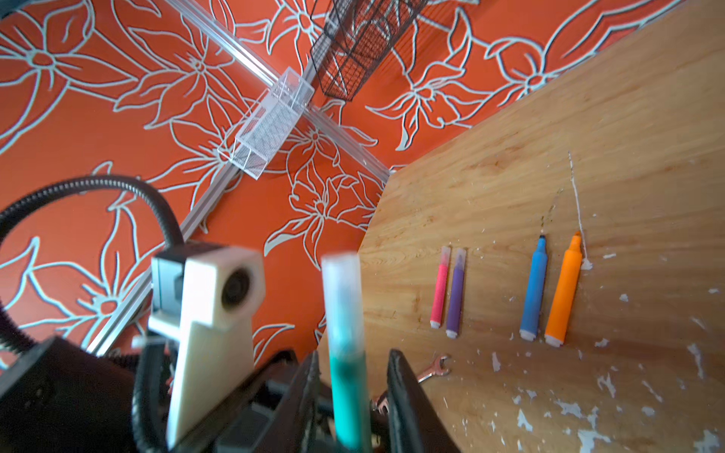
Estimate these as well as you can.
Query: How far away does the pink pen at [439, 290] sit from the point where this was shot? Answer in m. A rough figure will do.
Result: 0.41 m.
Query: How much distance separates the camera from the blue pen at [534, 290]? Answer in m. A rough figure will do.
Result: Estimated at 0.29 m.
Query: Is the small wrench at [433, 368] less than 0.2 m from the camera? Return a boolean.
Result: False
